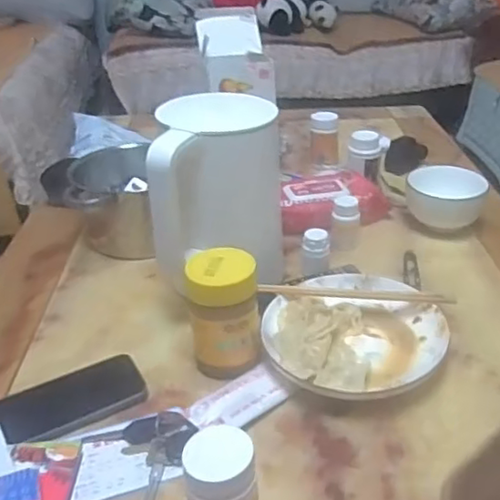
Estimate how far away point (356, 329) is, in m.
0.66
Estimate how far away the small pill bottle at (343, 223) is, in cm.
85.3
